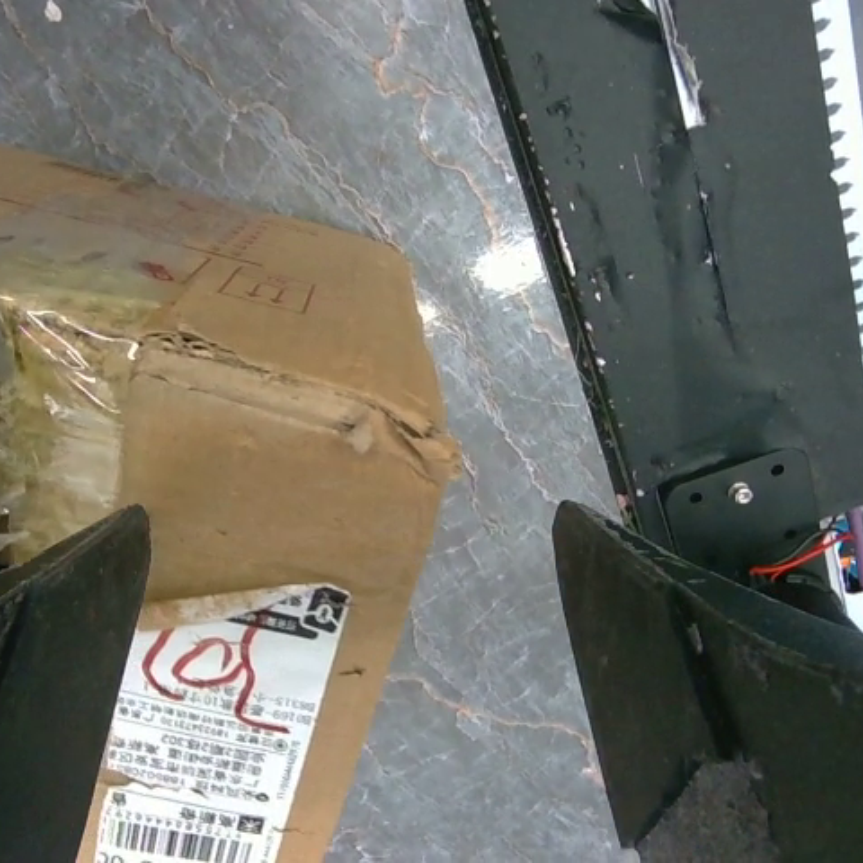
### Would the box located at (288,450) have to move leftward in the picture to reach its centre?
no

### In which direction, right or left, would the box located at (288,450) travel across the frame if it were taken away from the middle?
left

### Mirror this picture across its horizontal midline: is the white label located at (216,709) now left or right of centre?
left

